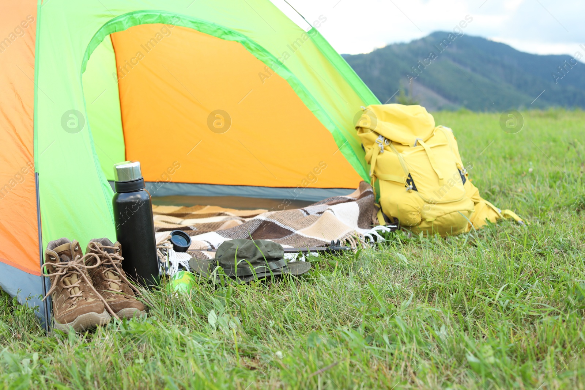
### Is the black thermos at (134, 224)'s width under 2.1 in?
no

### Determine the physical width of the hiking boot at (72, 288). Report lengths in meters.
Looks like 0.118 m.

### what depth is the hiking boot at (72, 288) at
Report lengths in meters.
Around 1.309 m.

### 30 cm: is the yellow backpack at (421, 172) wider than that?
yes

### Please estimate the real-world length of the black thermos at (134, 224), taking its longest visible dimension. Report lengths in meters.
Roughly 0.314 m at its longest.

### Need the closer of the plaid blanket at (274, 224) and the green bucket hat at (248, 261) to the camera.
The green bucket hat.

